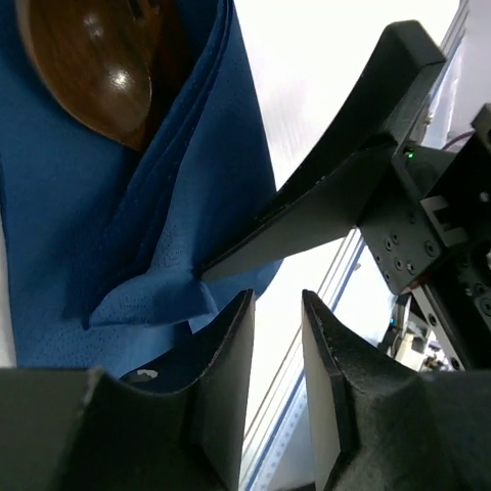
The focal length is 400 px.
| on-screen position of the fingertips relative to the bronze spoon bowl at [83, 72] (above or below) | below |
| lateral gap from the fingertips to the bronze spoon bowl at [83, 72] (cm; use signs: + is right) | -4.8 |
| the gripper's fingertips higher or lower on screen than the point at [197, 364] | higher |
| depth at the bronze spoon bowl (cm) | 11.0 |
